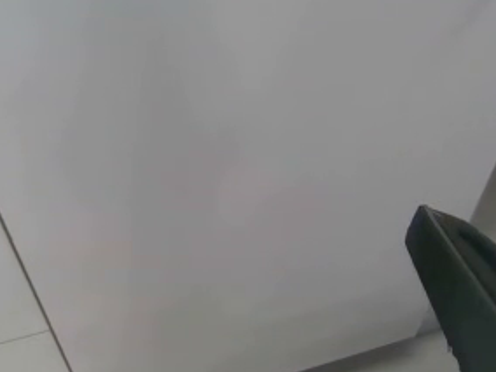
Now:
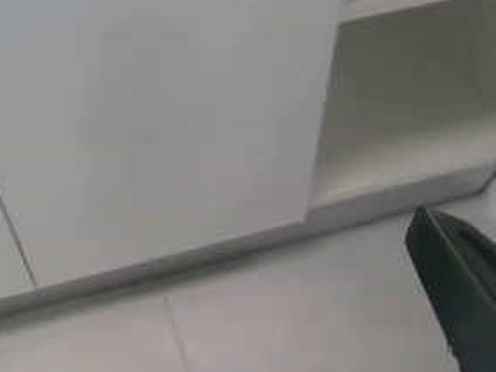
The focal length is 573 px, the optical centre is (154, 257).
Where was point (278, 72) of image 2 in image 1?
[424, 196]
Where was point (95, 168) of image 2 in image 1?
[185, 314]
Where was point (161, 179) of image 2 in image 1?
[261, 315]
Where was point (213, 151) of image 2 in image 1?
[328, 282]
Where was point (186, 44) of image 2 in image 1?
[320, 177]
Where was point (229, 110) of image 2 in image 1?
[356, 240]
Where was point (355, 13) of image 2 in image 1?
out of view
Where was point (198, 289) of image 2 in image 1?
out of view
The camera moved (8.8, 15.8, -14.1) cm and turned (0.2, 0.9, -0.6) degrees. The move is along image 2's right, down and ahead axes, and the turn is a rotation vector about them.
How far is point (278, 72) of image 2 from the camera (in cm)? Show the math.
In image 1: (424, 196)
Lens distortion: small
Corrected for the turn = (424, 196) rotated by (-0.2, -0.9, 0.6) degrees = (414, 201)
Disparity in x = 414 - 278 = 136 px
Pixels from centre = 414 - 154 = 260 px
Depth = (focal length * move right - pixels from centre * move ahead) / disparity = (573 * 8.8 - 260 * (-14.1)) / 136 = (5042.4 - (-3666)) / 136 = 8708.4 / 136 = 64.0 cm
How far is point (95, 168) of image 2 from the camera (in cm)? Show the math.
In image 1: (185, 314)
Lens distortion: small
Corrected for the turn = (185, 314) rotated by (-0.2, -0.9, 0.6) degrees = (175, 316)
Disparity in y = 316 - 168 = 148 px
Pixels from centre = 316 - 257 = 59 px
Depth = (focal length * move down - pixels from centre * move ahead) / disparity = (573 * 15.8 - 59 * (-14.1)) / 148 = (9053.4 - (-831.9)) / 148 = 9885.3 / 148 = 66.8 cm
